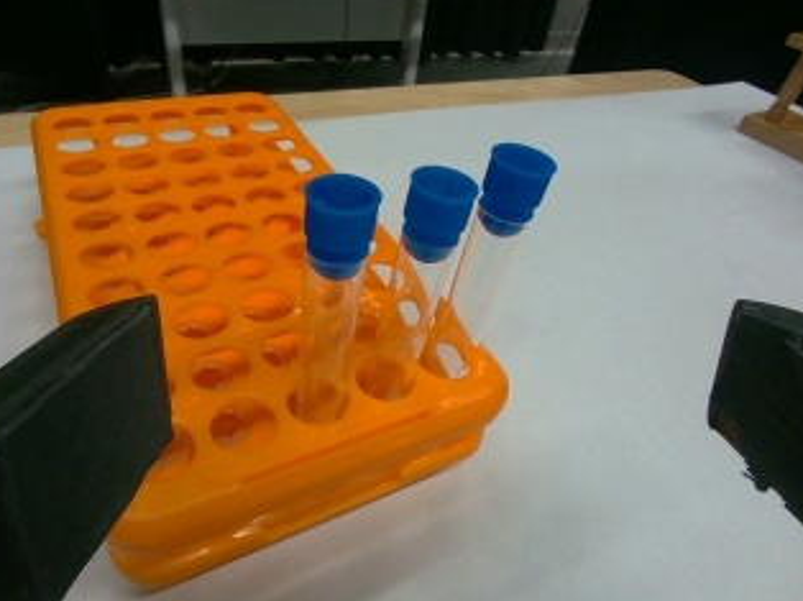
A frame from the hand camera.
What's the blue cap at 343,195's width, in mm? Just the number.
14
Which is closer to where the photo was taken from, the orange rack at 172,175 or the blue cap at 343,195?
blue cap
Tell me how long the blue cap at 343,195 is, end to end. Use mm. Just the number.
22
